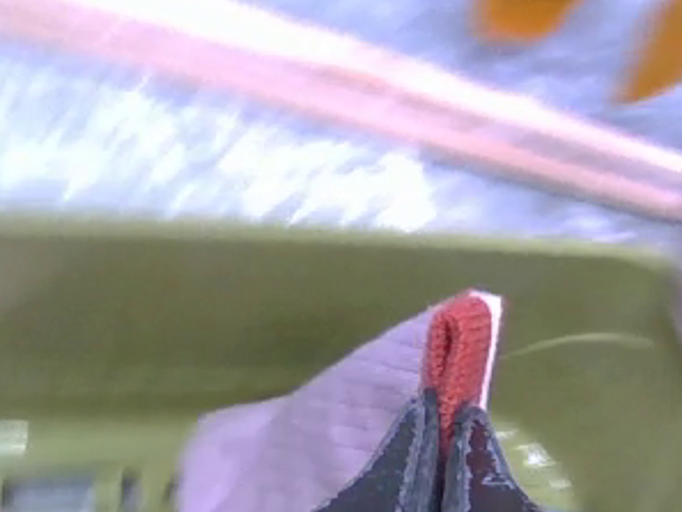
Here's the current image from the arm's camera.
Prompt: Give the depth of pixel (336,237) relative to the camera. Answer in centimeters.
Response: 26.9 centimeters

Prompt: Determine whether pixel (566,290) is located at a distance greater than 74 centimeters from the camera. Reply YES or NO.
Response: NO

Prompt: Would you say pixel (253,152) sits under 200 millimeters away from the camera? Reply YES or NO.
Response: NO

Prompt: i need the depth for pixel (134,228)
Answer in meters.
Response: 0.256 meters

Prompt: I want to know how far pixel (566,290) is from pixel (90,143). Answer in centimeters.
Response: 24.7 centimeters

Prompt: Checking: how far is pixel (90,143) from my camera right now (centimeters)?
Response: 44.5 centimeters

